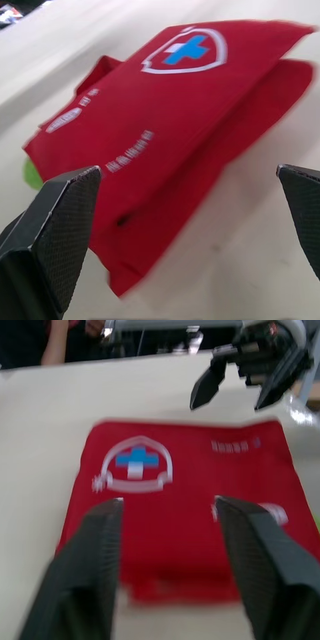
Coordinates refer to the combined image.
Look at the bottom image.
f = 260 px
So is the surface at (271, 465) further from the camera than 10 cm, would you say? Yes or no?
yes
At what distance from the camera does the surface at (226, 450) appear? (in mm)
Approximately 238 mm.
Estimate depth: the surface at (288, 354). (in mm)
Estimated at 242 mm.
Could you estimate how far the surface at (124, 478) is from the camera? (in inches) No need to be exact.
It's about 8 in away.
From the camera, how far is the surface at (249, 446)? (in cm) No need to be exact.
Maybe 24 cm.
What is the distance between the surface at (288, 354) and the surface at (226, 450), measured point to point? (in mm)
Around 104 mm, point to point.
